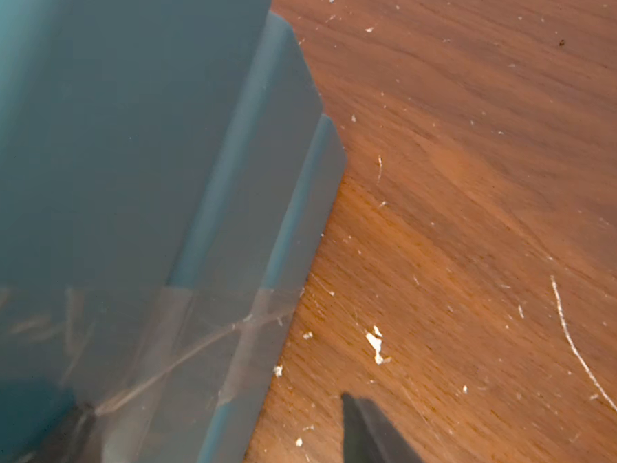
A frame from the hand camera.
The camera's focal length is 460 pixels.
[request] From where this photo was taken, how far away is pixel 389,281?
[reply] Around 26.3 cm
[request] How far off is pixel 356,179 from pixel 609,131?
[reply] Around 11.7 cm
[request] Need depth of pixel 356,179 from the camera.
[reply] Around 27.4 cm
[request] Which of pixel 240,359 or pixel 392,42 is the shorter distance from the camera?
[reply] Pixel 240,359
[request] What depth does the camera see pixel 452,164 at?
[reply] Around 26.8 cm
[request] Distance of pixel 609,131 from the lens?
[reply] Around 26.1 cm
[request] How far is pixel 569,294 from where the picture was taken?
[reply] Around 25.3 cm
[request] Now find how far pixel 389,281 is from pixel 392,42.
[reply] Around 13.0 cm
